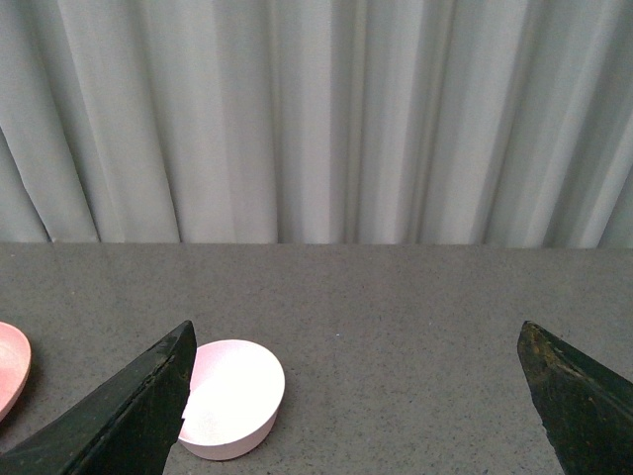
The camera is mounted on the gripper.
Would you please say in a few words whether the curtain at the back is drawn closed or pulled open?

Drawn closed

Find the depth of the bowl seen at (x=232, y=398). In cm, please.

42.8 cm

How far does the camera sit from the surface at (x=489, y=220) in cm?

74.6 cm

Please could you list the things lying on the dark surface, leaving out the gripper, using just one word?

Bowls

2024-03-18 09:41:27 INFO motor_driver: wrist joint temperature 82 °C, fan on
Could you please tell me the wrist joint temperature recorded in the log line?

The recorded wrist joint temperature is 82 °C.

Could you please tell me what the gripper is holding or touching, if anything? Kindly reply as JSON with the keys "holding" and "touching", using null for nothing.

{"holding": null, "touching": null}

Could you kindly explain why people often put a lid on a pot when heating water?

A lid keeps heat and steam in, so the water boils sooner.

